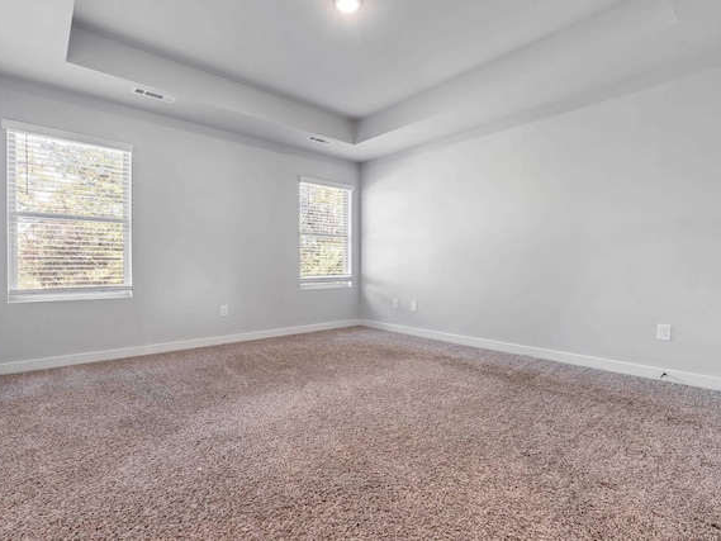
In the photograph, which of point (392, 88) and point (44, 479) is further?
point (392, 88)

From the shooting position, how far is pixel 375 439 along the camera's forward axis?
187cm

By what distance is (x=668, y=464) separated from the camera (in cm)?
166

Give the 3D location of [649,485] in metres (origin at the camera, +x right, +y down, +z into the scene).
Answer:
(1.16, 0.86, 1.49)

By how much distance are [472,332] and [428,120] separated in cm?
231

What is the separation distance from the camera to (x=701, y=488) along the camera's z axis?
1.48 meters

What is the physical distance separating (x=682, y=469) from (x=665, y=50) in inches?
106

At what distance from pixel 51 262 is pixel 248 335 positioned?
1.98 meters

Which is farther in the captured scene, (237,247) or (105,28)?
(237,247)

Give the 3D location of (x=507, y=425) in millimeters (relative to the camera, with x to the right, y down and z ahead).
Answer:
(815, 858, 2056)

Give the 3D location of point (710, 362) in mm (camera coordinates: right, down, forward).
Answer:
(2529, 670, 2692)

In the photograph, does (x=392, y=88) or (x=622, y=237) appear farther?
(x=392, y=88)

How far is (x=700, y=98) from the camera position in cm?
270

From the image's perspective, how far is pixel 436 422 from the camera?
2.08m

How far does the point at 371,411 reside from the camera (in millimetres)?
2241

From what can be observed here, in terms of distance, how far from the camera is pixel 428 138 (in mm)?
4355

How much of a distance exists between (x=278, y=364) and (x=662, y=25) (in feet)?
12.1

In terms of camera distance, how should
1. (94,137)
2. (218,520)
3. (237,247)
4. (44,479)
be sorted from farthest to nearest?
1. (237,247)
2. (94,137)
3. (44,479)
4. (218,520)

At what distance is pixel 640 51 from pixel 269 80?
298cm

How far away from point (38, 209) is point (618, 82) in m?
4.93

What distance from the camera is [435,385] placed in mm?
2729

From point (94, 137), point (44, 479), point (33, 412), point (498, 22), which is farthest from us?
point (94, 137)

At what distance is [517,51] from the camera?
2994mm
